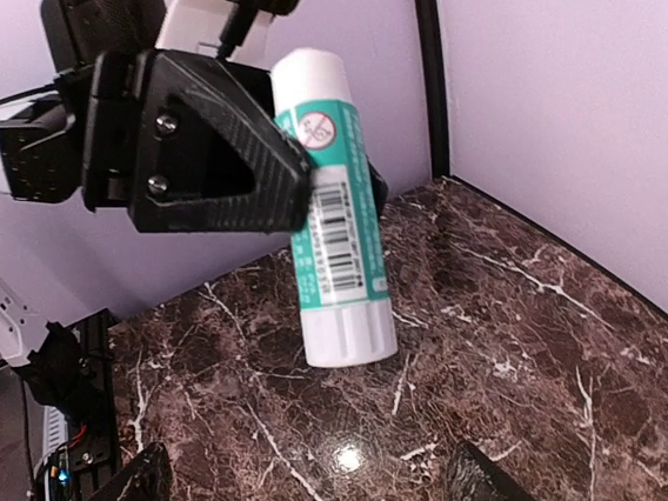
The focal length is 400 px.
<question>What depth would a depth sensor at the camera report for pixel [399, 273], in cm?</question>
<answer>59.4 cm.</answer>
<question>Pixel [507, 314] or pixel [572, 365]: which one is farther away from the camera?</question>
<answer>Pixel [507, 314].</answer>
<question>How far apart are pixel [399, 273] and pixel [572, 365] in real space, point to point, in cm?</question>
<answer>28.1 cm.</answer>
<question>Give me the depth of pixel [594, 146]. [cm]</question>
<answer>47.7 cm.</answer>
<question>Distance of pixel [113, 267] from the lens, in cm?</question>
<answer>61.5 cm.</answer>
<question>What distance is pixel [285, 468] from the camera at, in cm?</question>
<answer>38.2 cm.</answer>
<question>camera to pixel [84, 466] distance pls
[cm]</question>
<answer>38.5 cm.</answer>
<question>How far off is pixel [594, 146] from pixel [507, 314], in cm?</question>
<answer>26.9 cm.</answer>
